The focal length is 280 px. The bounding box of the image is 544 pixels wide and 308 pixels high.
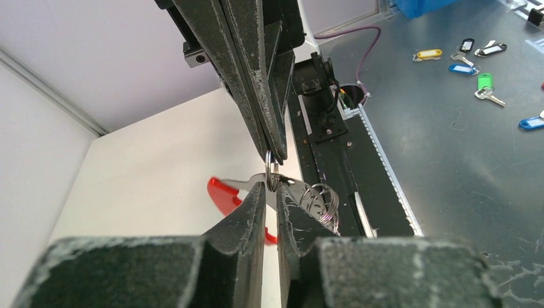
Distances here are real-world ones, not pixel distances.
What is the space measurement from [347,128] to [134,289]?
22.46 inches

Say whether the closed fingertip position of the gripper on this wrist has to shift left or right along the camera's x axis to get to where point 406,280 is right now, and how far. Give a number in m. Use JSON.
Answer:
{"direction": "right", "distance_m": 0.017}

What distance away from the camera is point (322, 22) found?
2.627 feet

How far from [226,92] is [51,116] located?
55.7cm

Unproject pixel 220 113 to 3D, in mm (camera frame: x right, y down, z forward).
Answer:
(-149, -118, 778)

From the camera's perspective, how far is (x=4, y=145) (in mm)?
707

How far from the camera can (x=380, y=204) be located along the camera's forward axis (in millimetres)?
457

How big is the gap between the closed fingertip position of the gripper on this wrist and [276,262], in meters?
0.36

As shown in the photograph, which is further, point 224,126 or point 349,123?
point 224,126

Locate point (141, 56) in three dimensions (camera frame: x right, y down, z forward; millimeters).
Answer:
(-393, -295, 816)

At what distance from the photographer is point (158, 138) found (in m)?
0.82

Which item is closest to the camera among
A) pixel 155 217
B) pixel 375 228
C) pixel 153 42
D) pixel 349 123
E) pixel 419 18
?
pixel 375 228

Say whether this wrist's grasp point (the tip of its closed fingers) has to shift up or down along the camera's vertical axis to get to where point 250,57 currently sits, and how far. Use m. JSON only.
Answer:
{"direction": "up", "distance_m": 0.061}

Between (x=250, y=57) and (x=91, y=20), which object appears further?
(x=91, y=20)

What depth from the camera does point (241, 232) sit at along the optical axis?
0.08 m

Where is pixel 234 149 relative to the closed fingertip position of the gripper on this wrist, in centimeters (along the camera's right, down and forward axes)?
(-9.3, -3.0, 52.4)

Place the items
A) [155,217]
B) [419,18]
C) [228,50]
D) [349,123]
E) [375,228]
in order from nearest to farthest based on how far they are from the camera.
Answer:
[228,50] → [375,228] → [349,123] → [155,217] → [419,18]

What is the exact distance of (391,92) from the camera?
1.944ft

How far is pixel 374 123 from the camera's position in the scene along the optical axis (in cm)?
56.0

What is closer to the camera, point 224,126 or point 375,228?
point 375,228

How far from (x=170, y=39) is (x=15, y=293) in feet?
2.41

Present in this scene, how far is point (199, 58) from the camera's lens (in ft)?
0.60

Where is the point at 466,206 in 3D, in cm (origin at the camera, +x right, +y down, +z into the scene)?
(28.9, 7.7, 40.9)

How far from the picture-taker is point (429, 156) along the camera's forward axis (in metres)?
0.48

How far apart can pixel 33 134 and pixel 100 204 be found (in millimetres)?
297

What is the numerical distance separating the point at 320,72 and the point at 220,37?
0.43 metres

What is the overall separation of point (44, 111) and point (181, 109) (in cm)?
41.2
